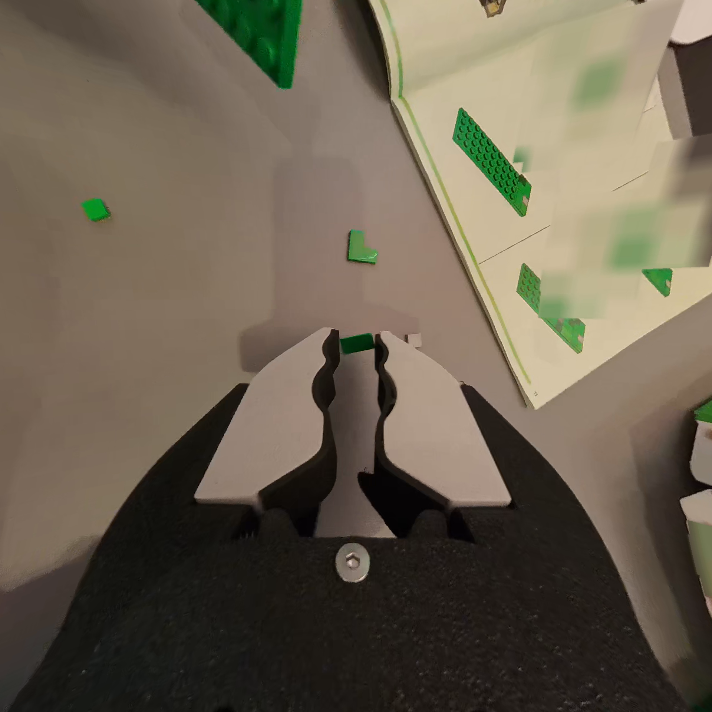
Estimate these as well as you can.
Question: I'd like the distance from the camera to the spot at pixel (136, 253).
A) 75 millimeters
B) 143 millimeters
Answer: B

Question: Is the spot at pixel (365, 119) further away from the camera than the spot at pixel (692, 39)?
A) No
B) Yes
Answer: A

Question: Checking: how far is the spot at pixel (259, 89) from my camera right now?
A) 278 millimeters
B) 149 millimeters
Answer: B

Question: how far away is the spot at pixel (68, 138) from the camera in this shot
A) 34 millimeters
B) 68 millimeters
C) 135 millimeters
D) 268 millimeters
Answer: C

Question: Give me the depth of the spot at pixel (311, 12).
A) 42 millimeters
B) 99 millimeters
C) 64 millimeters
D) 152 millimeters
Answer: D

Question: please estimate depth for the spot at pixel (28, 171)
A) 201 millimeters
B) 87 millimeters
C) 58 millimeters
D) 132 millimeters
Answer: D

Question: Give me the direct distance from the spot at pixel (68, 138) to the spot at pixel (692, 39).
A) 373 millimeters
B) 188 millimeters
Answer: A

